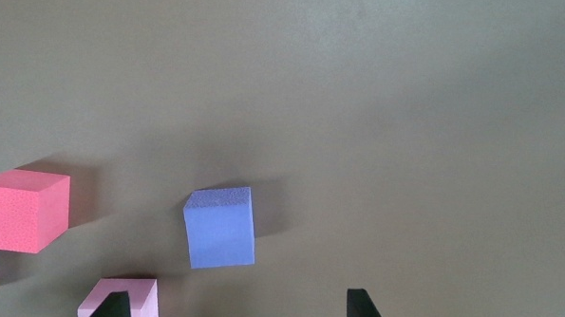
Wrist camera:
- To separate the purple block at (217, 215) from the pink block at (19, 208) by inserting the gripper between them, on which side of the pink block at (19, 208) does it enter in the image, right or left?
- Right.
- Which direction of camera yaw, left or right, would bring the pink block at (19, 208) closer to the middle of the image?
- Left.
